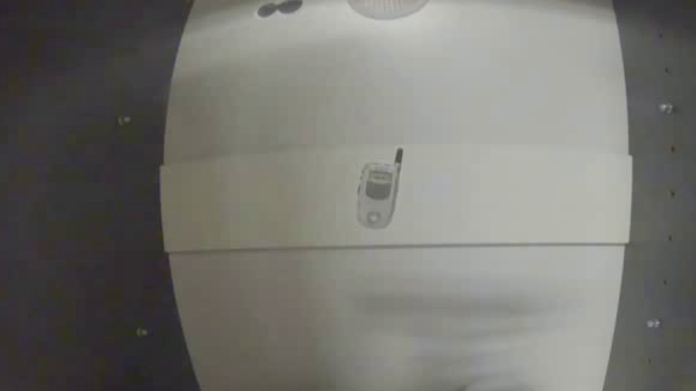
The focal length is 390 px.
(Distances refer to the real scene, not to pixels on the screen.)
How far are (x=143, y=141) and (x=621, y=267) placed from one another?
0.37 m

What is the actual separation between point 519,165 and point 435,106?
0.241 ft

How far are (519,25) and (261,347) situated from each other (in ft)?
1.11

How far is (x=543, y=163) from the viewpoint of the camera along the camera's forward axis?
0.24 meters

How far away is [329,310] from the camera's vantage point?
0.27 m

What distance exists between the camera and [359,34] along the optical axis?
0.27 meters

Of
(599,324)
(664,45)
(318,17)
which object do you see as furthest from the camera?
(318,17)

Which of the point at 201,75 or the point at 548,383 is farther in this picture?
the point at 201,75

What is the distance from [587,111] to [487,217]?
4.62 inches

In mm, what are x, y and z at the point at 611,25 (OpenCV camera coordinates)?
(187, -174, 240)

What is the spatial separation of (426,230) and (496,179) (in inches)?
2.41

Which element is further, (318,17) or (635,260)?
(318,17)

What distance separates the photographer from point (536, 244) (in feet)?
0.80

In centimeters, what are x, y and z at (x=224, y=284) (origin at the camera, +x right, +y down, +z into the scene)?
(-9.6, 7.0, 28.3)

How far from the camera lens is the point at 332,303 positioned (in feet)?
0.88

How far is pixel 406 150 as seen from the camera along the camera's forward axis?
0.26m

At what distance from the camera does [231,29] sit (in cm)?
29.0

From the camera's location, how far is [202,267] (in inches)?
11.26

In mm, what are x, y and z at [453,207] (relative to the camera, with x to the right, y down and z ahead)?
(69, 8, 255)

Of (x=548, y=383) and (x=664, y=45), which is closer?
(x=664, y=45)

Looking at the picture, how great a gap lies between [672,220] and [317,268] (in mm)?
236

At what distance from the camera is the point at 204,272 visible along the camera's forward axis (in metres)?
0.29

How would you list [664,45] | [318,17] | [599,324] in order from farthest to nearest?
[318,17] > [599,324] > [664,45]
